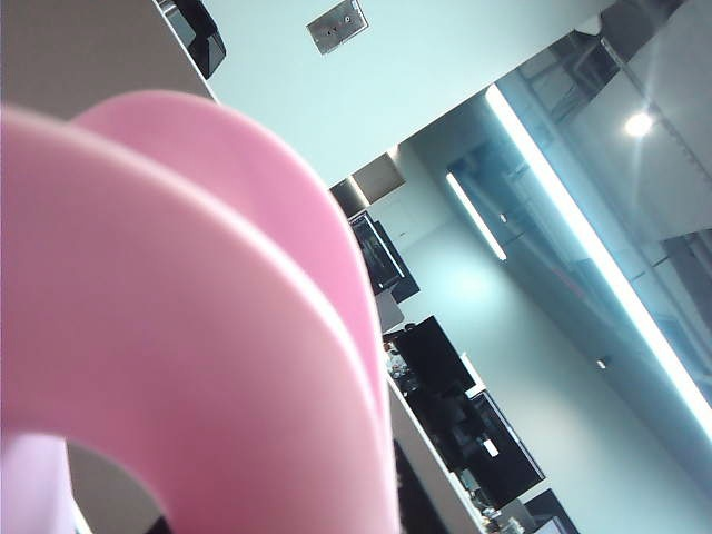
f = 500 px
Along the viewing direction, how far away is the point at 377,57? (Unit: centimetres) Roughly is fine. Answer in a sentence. It's 204 cm away.
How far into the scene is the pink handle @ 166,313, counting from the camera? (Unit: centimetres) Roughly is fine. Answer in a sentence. It's 7 cm away.
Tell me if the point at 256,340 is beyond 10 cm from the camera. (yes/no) no
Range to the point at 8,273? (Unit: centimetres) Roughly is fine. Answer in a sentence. It's about 7 cm away.
